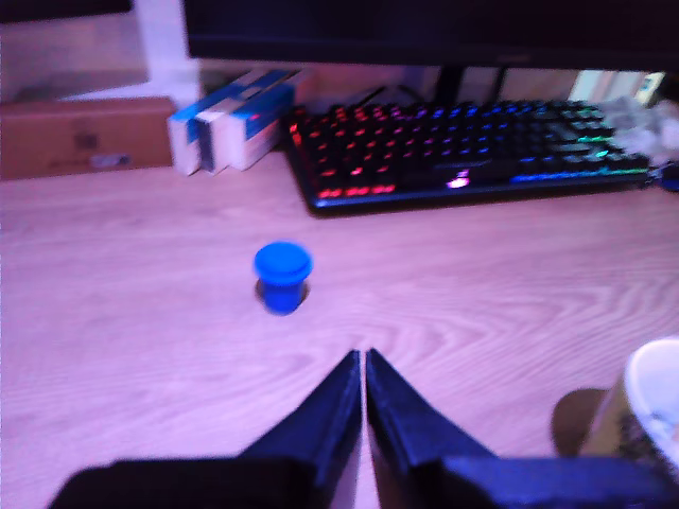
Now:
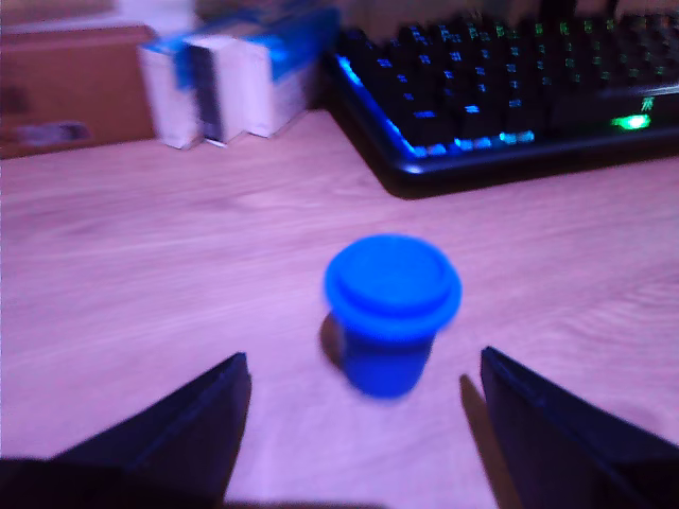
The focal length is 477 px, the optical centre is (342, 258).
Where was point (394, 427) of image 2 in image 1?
[281, 325]
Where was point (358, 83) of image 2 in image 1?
[298, 142]
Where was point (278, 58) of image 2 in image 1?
[251, 126]
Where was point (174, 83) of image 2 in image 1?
[186, 140]
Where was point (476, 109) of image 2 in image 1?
[359, 171]
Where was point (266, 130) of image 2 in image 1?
[241, 167]
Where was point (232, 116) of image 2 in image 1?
[220, 158]
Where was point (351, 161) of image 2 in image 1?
[291, 191]
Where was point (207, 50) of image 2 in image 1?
[207, 122]
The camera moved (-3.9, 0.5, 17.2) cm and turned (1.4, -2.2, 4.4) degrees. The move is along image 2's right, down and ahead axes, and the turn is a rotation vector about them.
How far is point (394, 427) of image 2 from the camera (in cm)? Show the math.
Match in image 1: (281, 325)
Lens distortion: small
Without the rotation = (281, 325) rotated by (-1.4, 2.2, -4.4) degrees = (305, 340)
Disparity in x = 305 - 394 = -89 px
Pixels from centre = 305 - 342 = -37 px
Depth = (focal length * move right - pixels from centre * move ahead) / disparity = (477 * (-3.9) - (-37) * 17.2) / (-89) = (-1860.3 - (-636.4)) / (-89) = -1223.9 / (-89) = 13.8 cm
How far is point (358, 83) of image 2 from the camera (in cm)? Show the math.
Match in image 1: (298, 142)
Lens distortion: small
Without the rotation = (298, 142) rotated by (-1.4, 2.2, -4.4) degrees = (308, 158)
Disparity in y = 158 - 83 = 75 px
Pixels from centre = 158 - 258 = -100 px
Depth = (focal length * move down - pixels from centre * move ahead) / disparity = (477 * 0.5 - (-100) * 17.2) / 75 = (238.5 - (-1720)) / 75 = 1958.5 / 75 = 26.1 cm
